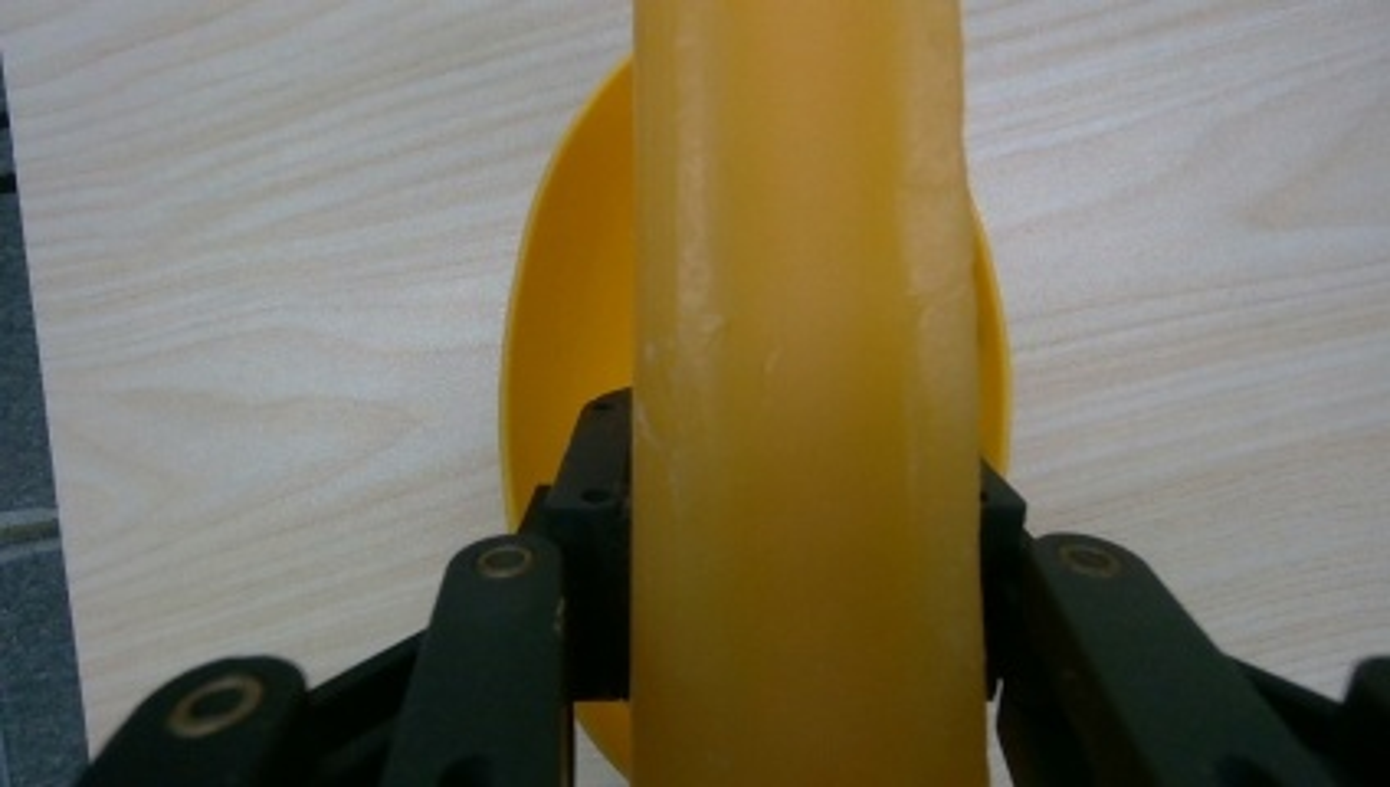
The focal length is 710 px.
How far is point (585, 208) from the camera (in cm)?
11.5
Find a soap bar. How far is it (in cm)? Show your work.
Pixel: (808, 637)
Edges: (637, 393), (978, 393)
Size in pixels = 978 − 637 = 341 px
Actual size ≈ 3.3 cm
Distance from the camera = focal length × actual size / size in pixels = 710 × 3.3 / 341 = 6.9 cm
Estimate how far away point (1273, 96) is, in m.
0.17
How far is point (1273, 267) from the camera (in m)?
0.17
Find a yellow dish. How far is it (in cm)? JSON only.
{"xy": [565, 352], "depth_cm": 11.2}
